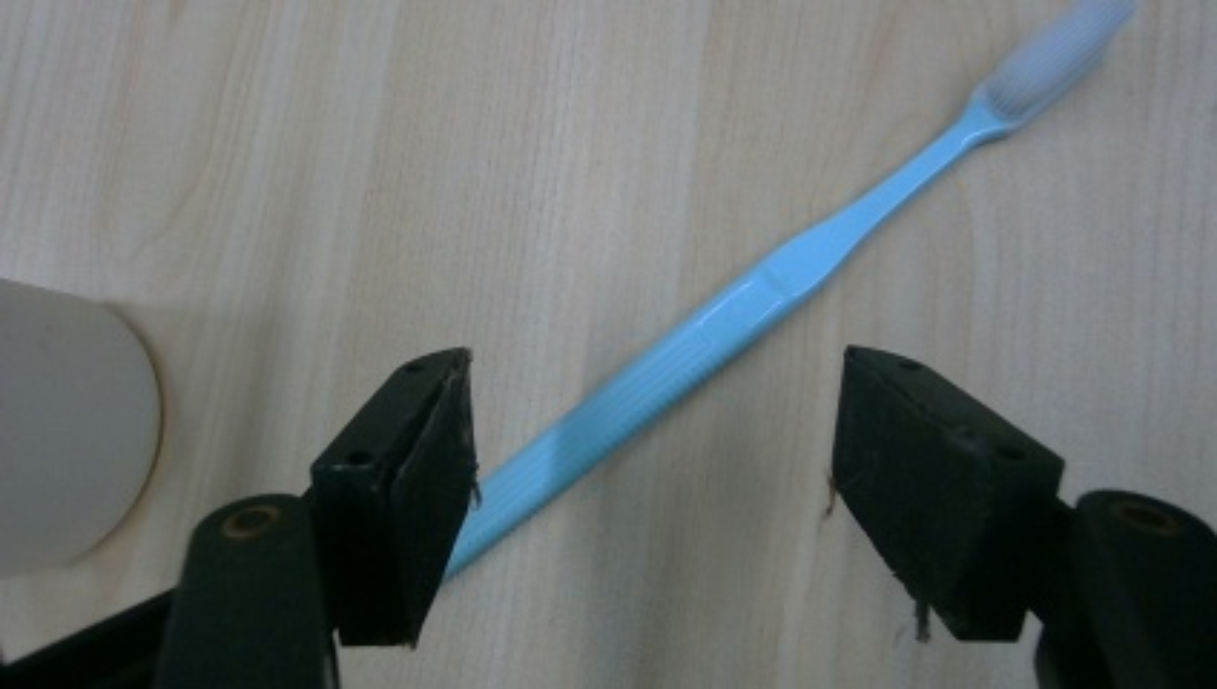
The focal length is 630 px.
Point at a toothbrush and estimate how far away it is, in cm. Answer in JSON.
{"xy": [1046, 64], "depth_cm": 11.9}
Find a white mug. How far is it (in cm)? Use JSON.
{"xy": [78, 380], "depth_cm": 13.6}
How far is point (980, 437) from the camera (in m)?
0.069
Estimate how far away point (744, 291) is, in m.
0.133
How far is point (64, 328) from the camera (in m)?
0.136
